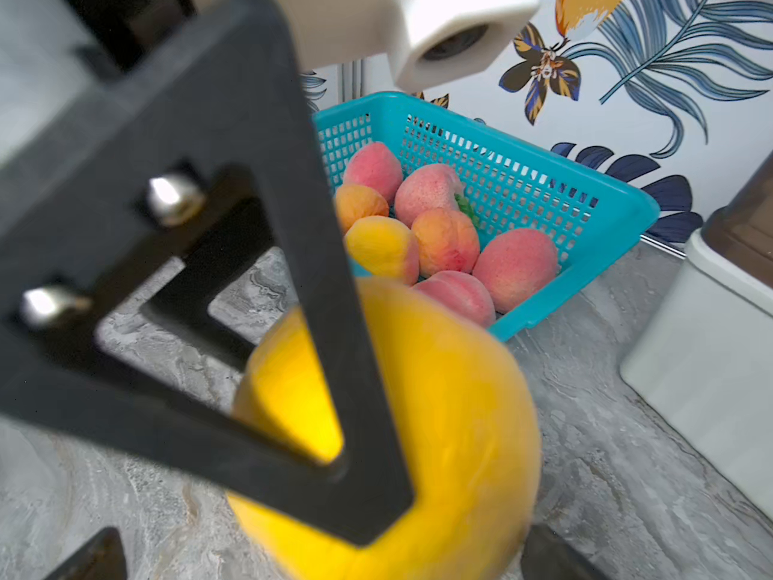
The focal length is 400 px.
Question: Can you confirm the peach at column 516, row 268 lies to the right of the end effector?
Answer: yes

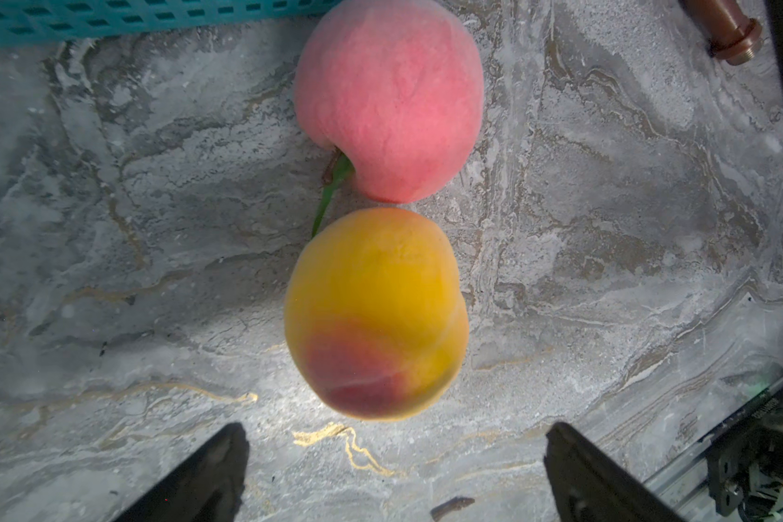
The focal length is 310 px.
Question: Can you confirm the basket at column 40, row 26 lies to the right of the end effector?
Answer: no

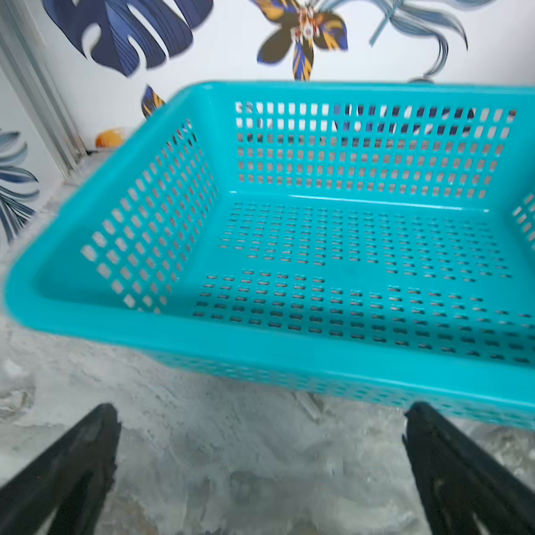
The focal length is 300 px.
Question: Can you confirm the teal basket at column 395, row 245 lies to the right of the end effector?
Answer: yes

